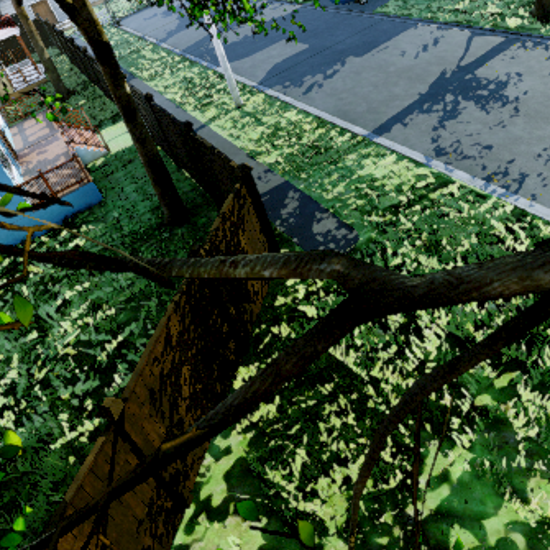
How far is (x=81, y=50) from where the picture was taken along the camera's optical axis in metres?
22.6

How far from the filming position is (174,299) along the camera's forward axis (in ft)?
26.5

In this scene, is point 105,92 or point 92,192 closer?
point 92,192

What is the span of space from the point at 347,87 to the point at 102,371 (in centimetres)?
1248

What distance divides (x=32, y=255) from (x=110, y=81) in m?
10.4

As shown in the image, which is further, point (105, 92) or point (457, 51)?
point (105, 92)

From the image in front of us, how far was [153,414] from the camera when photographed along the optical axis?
24.8 ft

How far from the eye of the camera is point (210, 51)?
84.3ft

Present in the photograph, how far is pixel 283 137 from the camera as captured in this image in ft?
53.3

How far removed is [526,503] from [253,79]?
1827 centimetres

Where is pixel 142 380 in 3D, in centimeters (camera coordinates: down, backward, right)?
(139, -731, -182)

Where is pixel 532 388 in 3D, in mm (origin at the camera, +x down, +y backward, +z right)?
(1624, -8254, 3823)

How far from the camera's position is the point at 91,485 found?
21.1 feet

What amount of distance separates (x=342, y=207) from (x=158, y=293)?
4856 millimetres

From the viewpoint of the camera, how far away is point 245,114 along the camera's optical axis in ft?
61.0

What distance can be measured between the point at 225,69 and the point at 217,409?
1754cm

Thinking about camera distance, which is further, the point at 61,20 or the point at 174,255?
the point at 61,20

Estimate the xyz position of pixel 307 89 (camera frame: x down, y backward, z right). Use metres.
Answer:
(-6.91, -18.76, 1.20)

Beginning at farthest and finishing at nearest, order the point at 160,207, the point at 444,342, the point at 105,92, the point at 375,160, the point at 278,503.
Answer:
the point at 105,92, the point at 160,207, the point at 375,160, the point at 444,342, the point at 278,503

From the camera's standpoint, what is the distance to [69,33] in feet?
132

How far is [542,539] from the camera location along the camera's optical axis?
6815 millimetres

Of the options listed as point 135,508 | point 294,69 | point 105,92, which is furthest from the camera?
point 105,92

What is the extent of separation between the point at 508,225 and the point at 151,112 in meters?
10.4
